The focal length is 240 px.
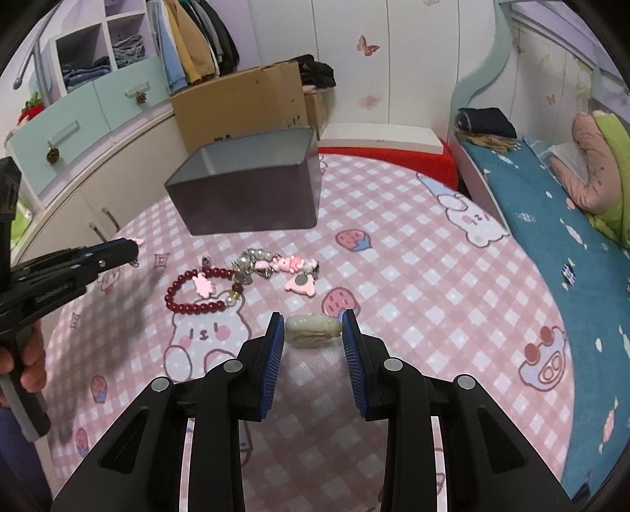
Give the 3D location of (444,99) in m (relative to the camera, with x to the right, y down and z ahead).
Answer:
(0.784, -0.953, 1.027)

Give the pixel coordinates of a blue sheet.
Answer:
[551,221]

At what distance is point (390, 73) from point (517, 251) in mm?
1367

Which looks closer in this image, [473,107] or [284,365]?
[284,365]

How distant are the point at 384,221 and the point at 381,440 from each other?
185 millimetres

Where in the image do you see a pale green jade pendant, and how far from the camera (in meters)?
(313, 330), 0.131 meters

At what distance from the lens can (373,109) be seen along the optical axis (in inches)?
47.98

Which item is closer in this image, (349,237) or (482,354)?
(482,354)

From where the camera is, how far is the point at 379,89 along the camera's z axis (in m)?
1.11

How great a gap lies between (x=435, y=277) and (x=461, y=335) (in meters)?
0.05

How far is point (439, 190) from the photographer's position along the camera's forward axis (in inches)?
9.65

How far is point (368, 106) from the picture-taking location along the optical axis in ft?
3.97

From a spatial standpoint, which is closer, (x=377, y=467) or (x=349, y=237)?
(x=377, y=467)

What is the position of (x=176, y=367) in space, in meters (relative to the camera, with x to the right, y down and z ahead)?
(-0.101, 0.079, 0.151)

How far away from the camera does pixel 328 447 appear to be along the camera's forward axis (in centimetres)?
10.9

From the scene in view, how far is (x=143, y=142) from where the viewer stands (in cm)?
65.8

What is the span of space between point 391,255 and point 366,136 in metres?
1.16

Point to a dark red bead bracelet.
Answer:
(197, 290)

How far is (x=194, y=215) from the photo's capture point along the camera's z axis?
22.5 cm

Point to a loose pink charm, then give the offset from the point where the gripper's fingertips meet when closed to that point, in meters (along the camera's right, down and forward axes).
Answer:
(301,282), offset (-0.008, -0.021, 0.054)

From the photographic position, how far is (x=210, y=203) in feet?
0.69
